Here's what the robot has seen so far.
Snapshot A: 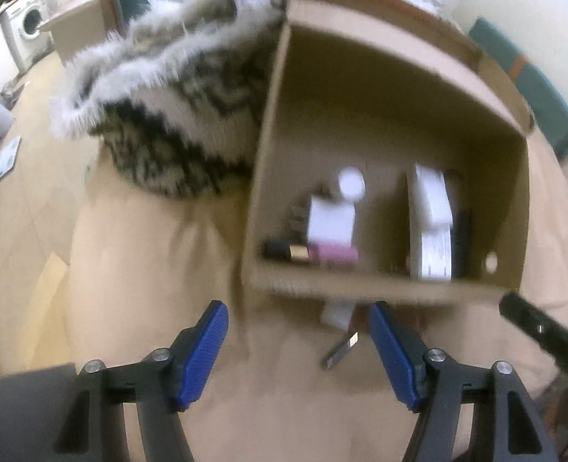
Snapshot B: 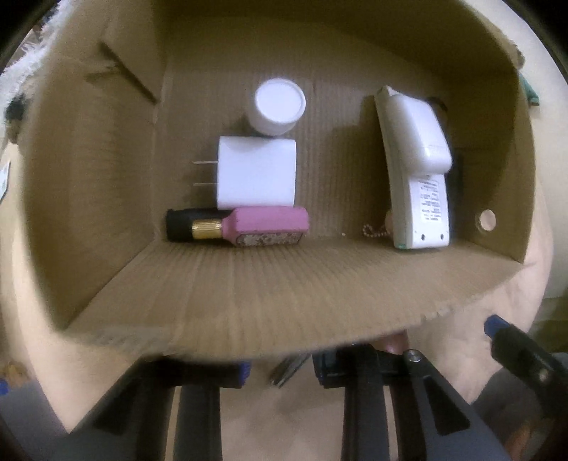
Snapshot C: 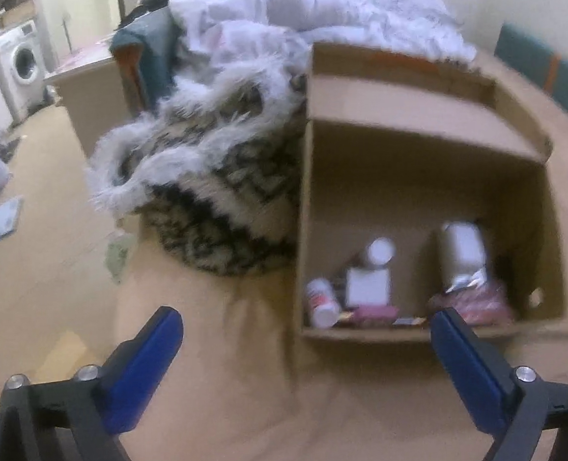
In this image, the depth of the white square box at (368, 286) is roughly 0.284 meters.
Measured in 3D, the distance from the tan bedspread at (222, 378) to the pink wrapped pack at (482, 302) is 0.268 meters.
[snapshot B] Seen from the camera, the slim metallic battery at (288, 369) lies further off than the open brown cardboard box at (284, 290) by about 0.046 meters.
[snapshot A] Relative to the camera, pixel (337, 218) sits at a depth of 0.218 meters.
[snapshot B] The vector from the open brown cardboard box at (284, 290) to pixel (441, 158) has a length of 0.117 meters.
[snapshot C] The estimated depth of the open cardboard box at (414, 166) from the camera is 0.300 meters.
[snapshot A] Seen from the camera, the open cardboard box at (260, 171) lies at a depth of 0.135 meters.
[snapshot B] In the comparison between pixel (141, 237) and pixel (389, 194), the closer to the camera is pixel (141, 237).
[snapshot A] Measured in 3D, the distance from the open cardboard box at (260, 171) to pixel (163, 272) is 0.137 meters.
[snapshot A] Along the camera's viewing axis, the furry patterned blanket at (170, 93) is 0.185 meters out.
